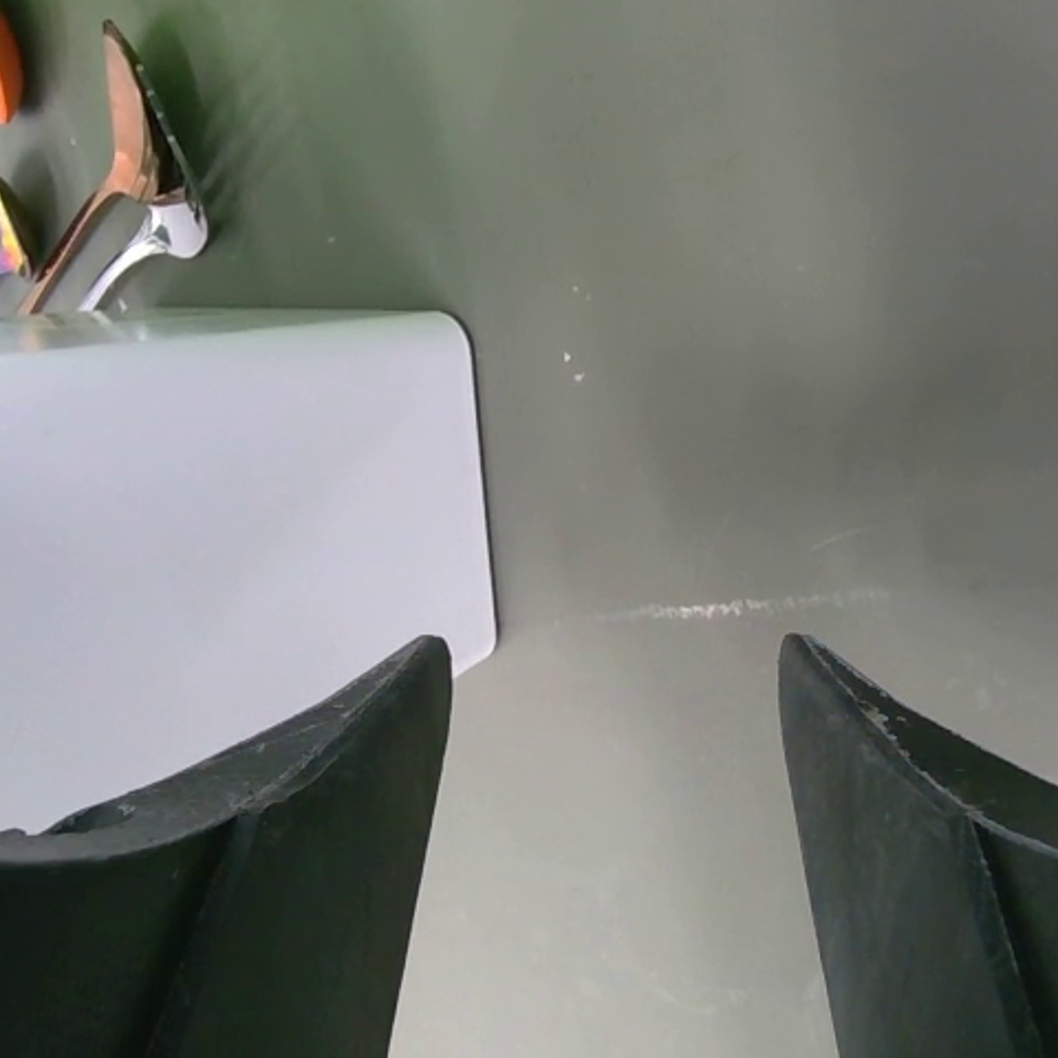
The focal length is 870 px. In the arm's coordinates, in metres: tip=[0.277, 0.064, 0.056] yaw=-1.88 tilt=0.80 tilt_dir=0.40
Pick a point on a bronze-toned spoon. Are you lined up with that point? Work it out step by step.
Bronze-toned spoon: pixel (133, 177)
Where the gripper would land if it went straight down: (733, 579)
Error right in the picture ≈ -0.190 m
Error up in the picture ≈ 0.087 m
Picture right, in the arm's axes = (cos(yaw), sin(yaw)) = (cos(-1.88), sin(-1.88)) = (-0.304, -0.953)
Picture up, in the arm's axes = (-sin(yaw), cos(yaw)) = (0.953, -0.304)
Move = error right × picture right + error up × picture up = -0.190 × (-0.304, -0.953) + 0.087 × (0.953, -0.304) = (0.141, 0.155) m
New position = tip + move = (0.277, 0.064) + (0.141, 0.155) = (0.418, 0.219) m
Distance to move = √(0.141² + 0.155²) = 0.210 m
Lined up (within 0.02 m)? 0.210 ≥ 0.02, so no
